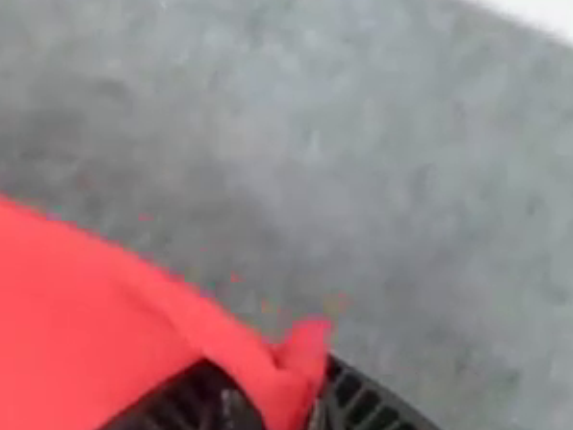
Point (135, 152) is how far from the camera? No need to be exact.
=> 288 millimetres
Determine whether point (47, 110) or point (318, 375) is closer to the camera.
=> point (318, 375)
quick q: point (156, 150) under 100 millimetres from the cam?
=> nope
